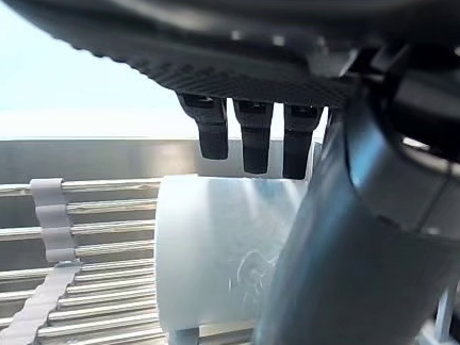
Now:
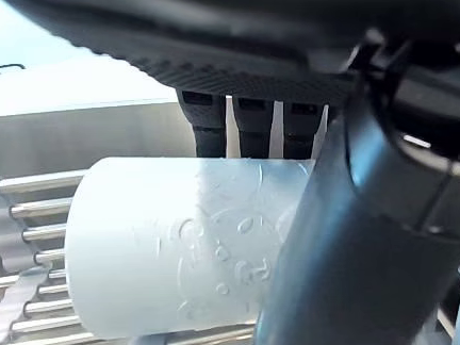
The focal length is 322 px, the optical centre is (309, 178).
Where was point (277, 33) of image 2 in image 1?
on the gripper
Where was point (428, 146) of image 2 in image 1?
on the gripper
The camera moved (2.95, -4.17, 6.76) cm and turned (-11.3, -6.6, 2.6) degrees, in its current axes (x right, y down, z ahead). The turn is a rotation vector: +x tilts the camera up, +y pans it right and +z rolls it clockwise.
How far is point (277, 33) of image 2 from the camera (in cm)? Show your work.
Same point in image 1: it moves with the camera, so can't triangulate
Depth ≈ 4.8 cm
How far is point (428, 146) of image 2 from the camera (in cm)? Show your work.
Same point in image 1: it moves with the camera, so can't triangulate
Depth ≈ 5.6 cm
